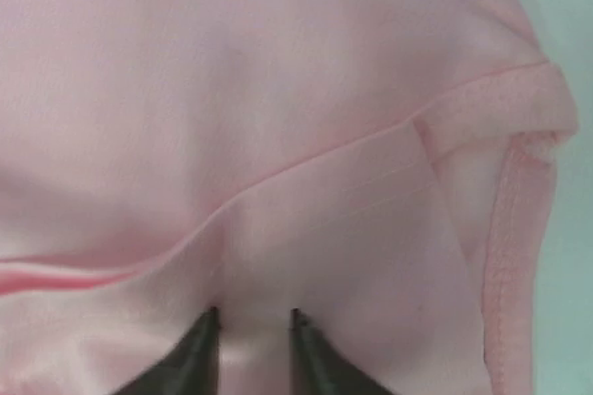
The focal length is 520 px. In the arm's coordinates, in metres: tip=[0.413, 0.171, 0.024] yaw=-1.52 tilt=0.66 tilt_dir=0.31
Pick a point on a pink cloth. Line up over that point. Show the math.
Pink cloth: at (108, 135)
Going straight down, the gripper lands at: (254, 326)
Offset right in the image ~ -0.045 m
Offset up in the image ~ 0.054 m
Image right, in the arm's axes = (cos(yaw), sin(yaw)) = (cos(-1.52), sin(-1.52)) = (0.051, -0.999)
Image up, in the arm's axes = (-sin(yaw), cos(yaw)) = (0.999, 0.051)
Move = offset right * image right + offset up * image up = -0.045 * (0.051, -0.999) + 0.054 * (0.999, 0.051) = (0.052, 0.048) m
Goal = tip + move = (0.413, 0.171) + (0.052, 0.048) = (0.465, 0.219) m
Distance to move = sqrt(0.052**2 + 0.048**2) = 0.071 m
Lined up already (within 0.02 m)? 0.071 >= 0.02, so no
